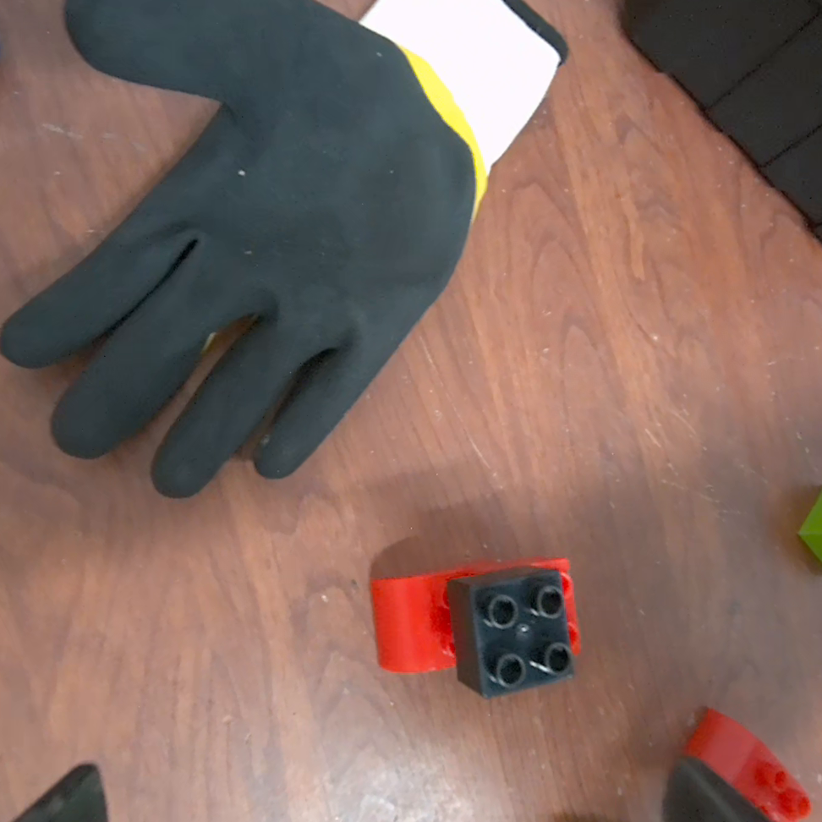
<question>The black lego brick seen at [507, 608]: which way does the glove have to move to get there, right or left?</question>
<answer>right</answer>
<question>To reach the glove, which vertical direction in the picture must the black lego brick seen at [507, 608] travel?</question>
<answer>up</answer>
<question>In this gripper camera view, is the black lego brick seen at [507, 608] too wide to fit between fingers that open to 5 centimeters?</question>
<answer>no</answer>
